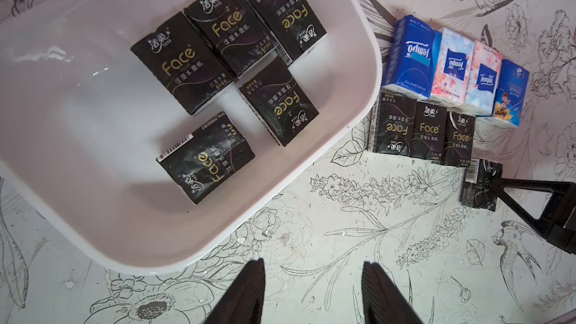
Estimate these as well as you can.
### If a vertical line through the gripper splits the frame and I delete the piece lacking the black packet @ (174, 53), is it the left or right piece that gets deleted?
right

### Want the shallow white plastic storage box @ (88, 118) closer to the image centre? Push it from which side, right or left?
left

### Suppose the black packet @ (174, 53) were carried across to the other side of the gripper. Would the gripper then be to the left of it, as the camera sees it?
yes

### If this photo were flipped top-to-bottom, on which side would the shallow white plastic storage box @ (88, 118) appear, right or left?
left

